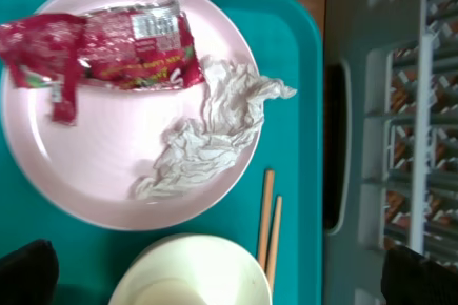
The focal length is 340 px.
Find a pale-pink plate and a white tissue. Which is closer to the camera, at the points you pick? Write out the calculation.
Pale-pink plate: pixel (83, 161), depth ≈ 24.8 cm
White tissue: pixel (206, 142), depth ≈ 27.4 cm
Comparison: 24.8 < 27.4
Answer: pale-pink plate
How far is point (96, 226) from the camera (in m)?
0.261
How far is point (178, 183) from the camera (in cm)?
27.1
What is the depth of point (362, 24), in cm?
27.7
